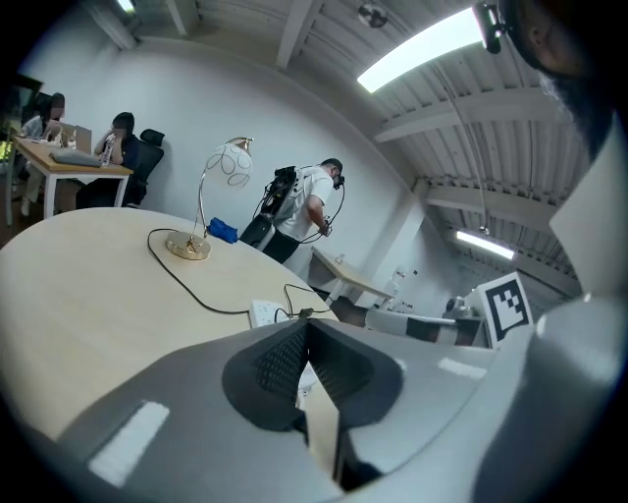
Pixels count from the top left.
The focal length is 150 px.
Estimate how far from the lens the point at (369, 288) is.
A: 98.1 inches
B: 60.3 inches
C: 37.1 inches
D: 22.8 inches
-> B
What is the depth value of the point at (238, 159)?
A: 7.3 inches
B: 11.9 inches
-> B
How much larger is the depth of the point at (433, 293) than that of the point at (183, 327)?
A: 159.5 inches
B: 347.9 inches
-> A
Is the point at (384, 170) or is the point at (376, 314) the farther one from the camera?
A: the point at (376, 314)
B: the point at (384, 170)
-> B
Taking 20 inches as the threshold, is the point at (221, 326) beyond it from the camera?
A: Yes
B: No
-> B
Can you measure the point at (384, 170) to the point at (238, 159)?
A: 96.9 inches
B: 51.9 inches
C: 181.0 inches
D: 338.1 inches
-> A
